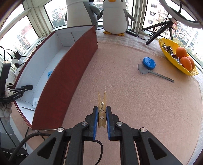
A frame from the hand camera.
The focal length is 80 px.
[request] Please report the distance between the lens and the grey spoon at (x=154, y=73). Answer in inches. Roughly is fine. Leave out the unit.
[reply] 8
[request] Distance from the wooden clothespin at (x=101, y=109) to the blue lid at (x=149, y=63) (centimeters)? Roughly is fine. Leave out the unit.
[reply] 22
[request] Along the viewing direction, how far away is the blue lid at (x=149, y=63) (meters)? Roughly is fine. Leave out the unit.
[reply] 0.22
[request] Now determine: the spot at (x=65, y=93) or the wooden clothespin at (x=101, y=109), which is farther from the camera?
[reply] spot at (x=65, y=93)
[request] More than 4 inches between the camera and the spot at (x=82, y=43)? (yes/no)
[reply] yes
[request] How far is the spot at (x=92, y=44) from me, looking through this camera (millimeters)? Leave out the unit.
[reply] 226
